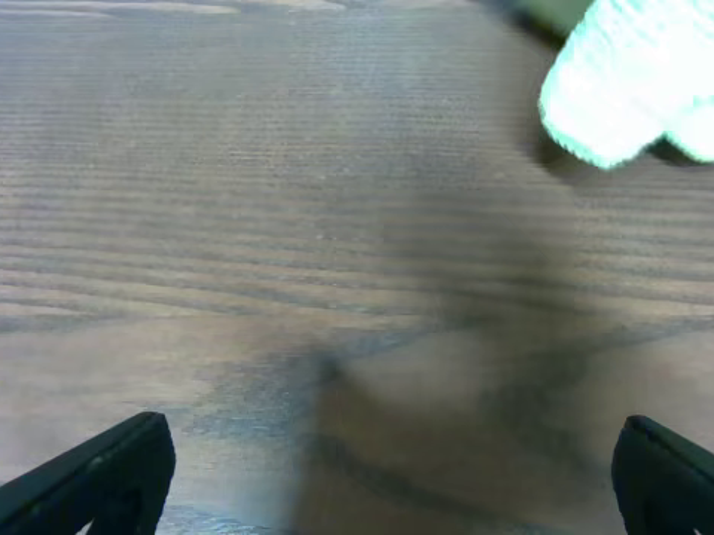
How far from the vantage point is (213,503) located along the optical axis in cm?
16.7

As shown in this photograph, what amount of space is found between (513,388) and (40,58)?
0.298 metres

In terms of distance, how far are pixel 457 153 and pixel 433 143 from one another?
12 millimetres

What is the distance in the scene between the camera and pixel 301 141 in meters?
0.230

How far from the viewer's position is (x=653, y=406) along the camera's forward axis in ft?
0.532

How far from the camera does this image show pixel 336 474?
6.53 inches

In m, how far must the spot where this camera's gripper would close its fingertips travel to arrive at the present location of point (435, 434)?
0.080

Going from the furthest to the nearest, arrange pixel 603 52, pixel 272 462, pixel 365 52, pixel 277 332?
pixel 365 52 → pixel 277 332 → pixel 272 462 → pixel 603 52

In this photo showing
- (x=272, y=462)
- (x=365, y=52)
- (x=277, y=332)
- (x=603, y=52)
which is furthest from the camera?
(x=365, y=52)

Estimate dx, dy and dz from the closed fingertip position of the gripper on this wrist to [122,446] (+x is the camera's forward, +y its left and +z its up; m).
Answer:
(-0.013, 0.044, 0.004)

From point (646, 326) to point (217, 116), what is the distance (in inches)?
8.38

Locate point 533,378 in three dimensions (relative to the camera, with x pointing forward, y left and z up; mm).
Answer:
(171, -64, -40)

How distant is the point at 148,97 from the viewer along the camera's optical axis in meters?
0.253

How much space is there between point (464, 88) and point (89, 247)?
0.187m

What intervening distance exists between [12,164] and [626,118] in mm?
270

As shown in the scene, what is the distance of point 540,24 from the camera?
0.812 feet

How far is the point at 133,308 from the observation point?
7.95 inches

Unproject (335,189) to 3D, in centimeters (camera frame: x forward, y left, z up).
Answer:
(21.6, 0.9, 3.5)

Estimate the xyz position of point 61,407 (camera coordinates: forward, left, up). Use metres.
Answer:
(0.188, 0.111, -0.053)

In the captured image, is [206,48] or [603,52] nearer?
[603,52]

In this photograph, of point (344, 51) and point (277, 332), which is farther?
point (344, 51)

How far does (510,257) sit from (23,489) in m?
0.169

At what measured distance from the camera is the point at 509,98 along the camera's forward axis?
0.748 feet

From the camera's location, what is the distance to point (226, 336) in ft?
0.630

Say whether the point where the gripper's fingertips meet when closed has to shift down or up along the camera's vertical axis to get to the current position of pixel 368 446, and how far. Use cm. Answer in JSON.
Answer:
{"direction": "down", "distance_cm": 2.9}

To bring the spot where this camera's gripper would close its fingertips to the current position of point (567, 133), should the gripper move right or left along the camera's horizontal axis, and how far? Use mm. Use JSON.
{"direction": "right", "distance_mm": 65}
